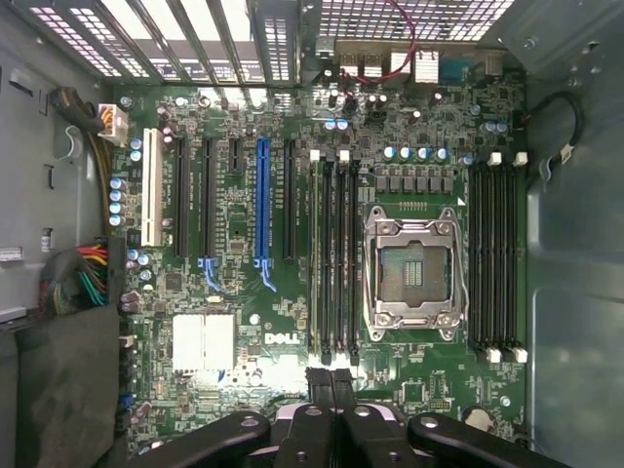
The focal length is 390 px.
the socket at (409,266) distance to camera ... 29.7 cm
camera depth of the spot at pixel (37,172) ... 22.3 cm
the spot at pixel (190,302) camera distance ... 29.3 cm
camera range to the spot at pixel (591,251) ... 24.0 cm
nearer of the spot at pixel (20,235) and the spot at pixel (371,305) ... The spot at pixel (20,235)
the spot at pixel (458,77) distance to camera ... 30.1 cm
